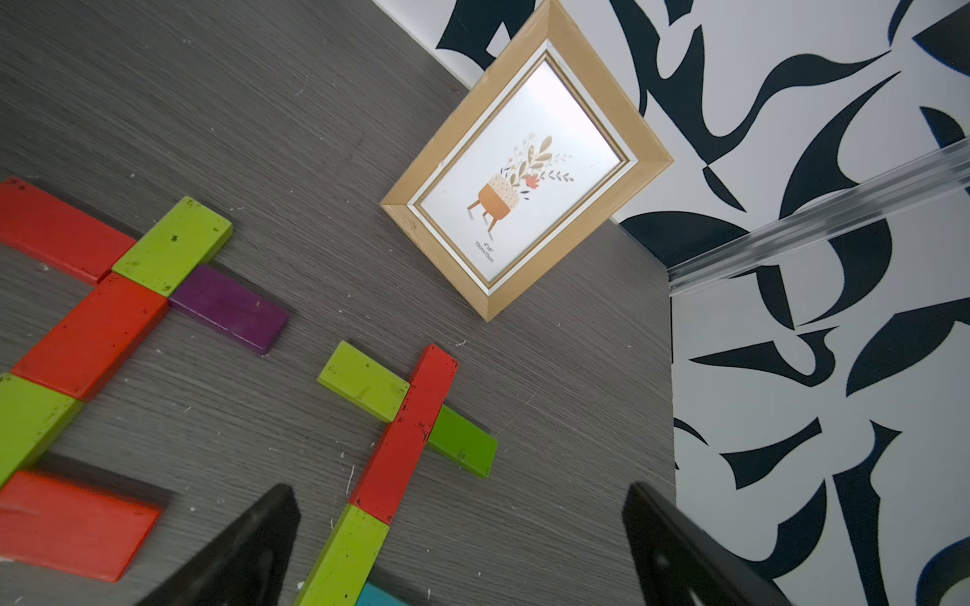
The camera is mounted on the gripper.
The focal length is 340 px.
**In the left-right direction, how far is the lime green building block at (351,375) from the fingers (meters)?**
left 0.08 m

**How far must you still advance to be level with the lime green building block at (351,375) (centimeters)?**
roughly 13 cm

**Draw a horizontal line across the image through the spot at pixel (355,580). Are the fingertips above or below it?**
above

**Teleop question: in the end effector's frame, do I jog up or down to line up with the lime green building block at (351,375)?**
down

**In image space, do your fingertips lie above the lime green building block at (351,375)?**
no

